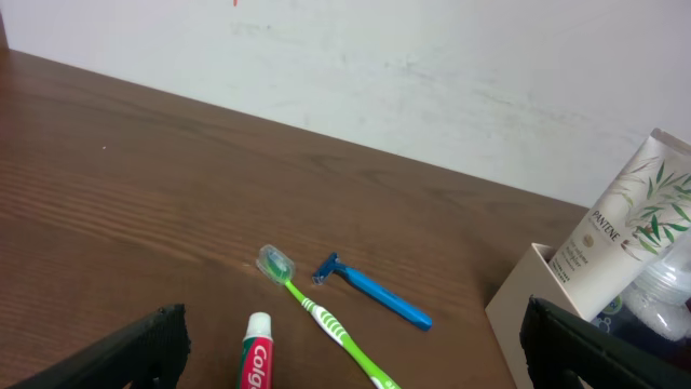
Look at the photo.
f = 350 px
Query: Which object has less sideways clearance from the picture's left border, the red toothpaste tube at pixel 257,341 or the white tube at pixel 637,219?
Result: the red toothpaste tube
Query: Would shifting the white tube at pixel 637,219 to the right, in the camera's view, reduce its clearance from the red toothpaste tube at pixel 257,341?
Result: no
